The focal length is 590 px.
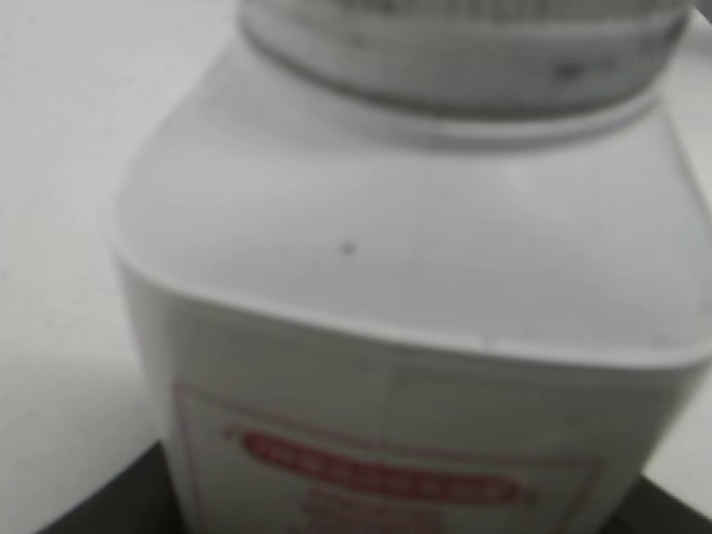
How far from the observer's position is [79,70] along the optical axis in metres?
0.268

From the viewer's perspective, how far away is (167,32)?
12.17 inches

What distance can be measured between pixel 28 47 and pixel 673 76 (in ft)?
1.075

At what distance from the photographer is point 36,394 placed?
5.66 inches

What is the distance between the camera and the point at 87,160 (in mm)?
217

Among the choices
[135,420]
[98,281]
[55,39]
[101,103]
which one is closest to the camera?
[135,420]

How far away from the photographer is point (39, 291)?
0.168m

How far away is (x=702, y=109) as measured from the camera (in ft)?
0.973

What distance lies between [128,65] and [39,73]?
37 mm

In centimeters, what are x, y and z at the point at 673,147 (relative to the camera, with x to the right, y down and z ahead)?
(14.0, -5.3, 26.3)

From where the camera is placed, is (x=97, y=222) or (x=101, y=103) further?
(x=101, y=103)

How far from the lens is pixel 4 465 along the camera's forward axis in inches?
5.10

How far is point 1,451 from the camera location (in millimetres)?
132

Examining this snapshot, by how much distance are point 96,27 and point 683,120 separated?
0.965 ft

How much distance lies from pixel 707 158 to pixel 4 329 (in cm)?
27.3

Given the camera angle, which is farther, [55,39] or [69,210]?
[55,39]

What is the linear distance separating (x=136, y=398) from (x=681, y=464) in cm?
13.1

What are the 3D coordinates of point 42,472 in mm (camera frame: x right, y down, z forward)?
(-67, 44, 129)

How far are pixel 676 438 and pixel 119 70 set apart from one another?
26.0 cm

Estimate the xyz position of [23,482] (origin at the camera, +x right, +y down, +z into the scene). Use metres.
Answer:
(-0.070, 0.045, 0.127)

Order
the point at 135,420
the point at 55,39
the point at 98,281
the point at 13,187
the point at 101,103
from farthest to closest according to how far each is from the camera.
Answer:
the point at 55,39, the point at 101,103, the point at 13,187, the point at 98,281, the point at 135,420

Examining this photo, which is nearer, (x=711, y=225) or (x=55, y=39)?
(x=711, y=225)

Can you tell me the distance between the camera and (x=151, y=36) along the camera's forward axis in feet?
0.995
